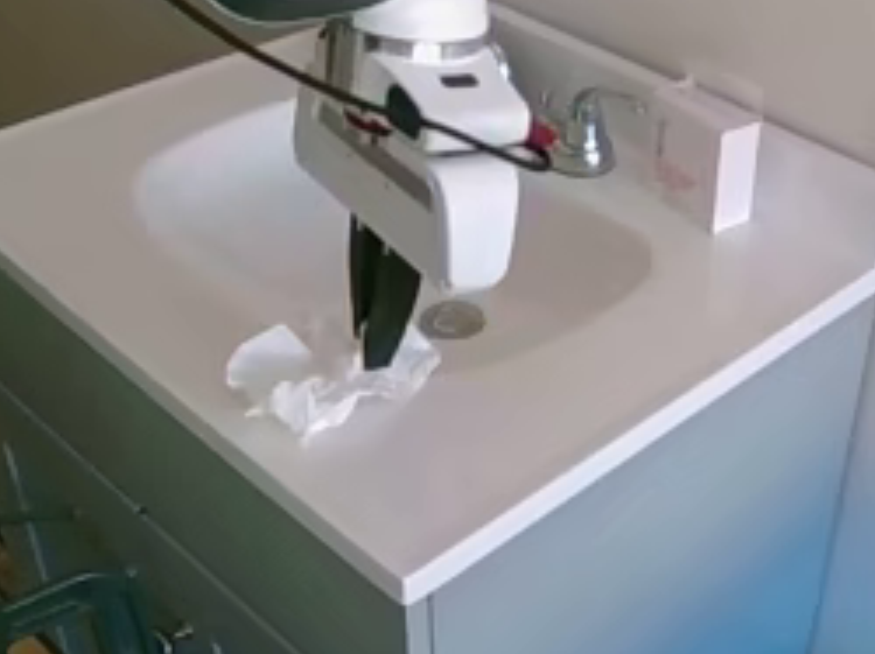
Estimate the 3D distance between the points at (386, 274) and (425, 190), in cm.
8.0
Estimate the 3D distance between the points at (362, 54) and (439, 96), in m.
0.052
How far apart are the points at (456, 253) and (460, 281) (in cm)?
1.8
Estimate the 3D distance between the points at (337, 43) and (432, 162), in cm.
9.0
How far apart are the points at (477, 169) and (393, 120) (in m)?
0.052
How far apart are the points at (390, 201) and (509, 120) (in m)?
0.093
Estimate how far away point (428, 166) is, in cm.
71.2
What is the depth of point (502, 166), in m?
0.726
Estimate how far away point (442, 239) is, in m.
0.721
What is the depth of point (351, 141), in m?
0.800
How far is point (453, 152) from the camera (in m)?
0.716
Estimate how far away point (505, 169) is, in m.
0.727
